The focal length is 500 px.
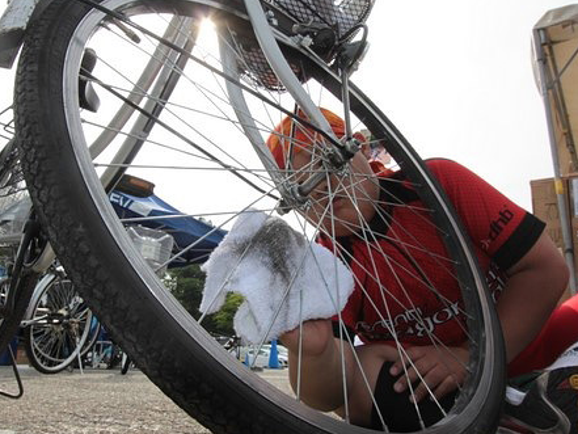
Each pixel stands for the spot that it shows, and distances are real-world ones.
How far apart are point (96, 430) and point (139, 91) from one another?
837 millimetres

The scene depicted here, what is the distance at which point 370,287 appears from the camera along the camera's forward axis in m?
1.28

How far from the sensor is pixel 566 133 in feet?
16.8

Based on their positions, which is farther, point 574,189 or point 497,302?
point 574,189

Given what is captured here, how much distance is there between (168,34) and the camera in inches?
41.1

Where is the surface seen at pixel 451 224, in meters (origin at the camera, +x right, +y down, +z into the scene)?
(0.38, 0.02, 1.21)

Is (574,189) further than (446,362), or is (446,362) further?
(574,189)

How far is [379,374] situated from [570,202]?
3.08 m

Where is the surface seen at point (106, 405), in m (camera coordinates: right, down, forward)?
(-0.67, 0.69, 1.84)

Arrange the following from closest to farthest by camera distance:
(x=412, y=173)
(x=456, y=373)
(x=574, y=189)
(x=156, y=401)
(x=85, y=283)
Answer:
(x=85, y=283) → (x=456, y=373) → (x=412, y=173) → (x=156, y=401) → (x=574, y=189)

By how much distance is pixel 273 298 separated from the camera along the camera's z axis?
2.58 ft

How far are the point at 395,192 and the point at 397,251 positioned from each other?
17 cm

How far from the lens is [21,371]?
465 centimetres

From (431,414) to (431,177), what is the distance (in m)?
0.56

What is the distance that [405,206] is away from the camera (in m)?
1.27

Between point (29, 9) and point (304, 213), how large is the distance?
645 mm

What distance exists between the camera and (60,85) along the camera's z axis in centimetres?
66

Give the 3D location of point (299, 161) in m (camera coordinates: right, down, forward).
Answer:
(0.02, -0.13, 1.20)

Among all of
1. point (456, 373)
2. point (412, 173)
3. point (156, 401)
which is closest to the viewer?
point (456, 373)

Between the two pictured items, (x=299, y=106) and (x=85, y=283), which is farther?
(x=299, y=106)

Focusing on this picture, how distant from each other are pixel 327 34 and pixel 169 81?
0.41 meters

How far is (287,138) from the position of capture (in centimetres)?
109

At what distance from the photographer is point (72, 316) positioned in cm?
467
